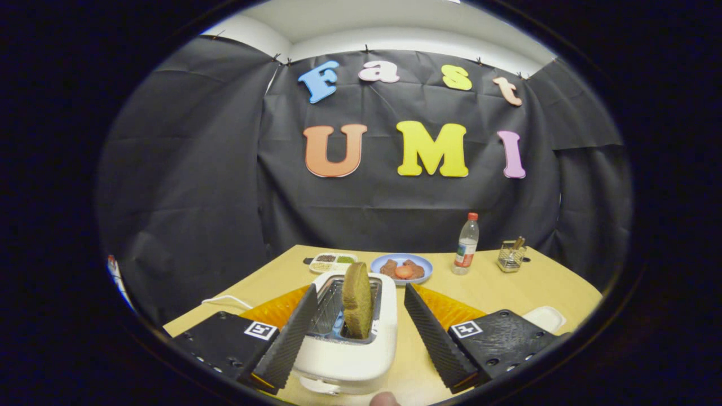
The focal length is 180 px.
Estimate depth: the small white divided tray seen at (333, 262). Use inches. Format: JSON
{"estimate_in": 24}
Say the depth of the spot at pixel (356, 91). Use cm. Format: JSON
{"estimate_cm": 80}
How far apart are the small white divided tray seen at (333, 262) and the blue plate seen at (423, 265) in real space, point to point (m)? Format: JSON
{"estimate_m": 0.32}
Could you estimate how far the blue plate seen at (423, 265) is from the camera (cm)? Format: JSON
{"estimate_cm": 59}
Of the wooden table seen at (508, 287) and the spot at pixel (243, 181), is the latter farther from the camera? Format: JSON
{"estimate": true}
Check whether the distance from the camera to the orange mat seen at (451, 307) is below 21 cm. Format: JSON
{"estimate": true}
